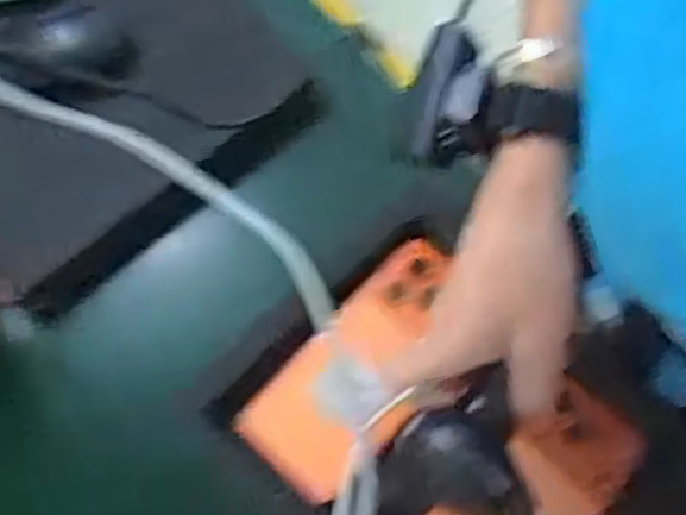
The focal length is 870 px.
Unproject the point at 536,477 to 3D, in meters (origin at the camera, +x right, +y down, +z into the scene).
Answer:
(0.115, 0.131, 0.512)

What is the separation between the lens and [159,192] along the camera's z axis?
0.669m

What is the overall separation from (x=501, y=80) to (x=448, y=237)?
0.581 feet

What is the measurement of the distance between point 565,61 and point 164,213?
0.377 metres

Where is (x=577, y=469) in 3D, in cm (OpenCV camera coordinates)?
(14.1, 12.7, 51.6)

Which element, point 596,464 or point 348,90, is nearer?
point 596,464

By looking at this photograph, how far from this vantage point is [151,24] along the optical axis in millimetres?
724

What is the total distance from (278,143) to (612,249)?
37.2cm

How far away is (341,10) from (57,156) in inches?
34.26

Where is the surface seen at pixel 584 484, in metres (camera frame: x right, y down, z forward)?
(0.144, 0.136, 0.512)

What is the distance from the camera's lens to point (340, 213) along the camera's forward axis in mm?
706

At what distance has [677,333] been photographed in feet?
1.292

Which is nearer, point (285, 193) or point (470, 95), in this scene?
point (470, 95)

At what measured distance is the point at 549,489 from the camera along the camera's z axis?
509 mm

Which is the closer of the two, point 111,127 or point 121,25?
point 111,127

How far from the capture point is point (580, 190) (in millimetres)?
393

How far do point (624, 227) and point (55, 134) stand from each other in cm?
45.8

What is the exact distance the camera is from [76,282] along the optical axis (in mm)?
681

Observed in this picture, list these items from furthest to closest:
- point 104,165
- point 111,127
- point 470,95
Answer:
point 104,165 → point 470,95 → point 111,127

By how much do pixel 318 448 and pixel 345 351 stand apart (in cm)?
6.2

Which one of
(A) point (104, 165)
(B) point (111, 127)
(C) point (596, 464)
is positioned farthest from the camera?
(A) point (104, 165)

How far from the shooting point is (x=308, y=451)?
53.7 cm

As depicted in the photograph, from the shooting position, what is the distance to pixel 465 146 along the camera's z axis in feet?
1.401
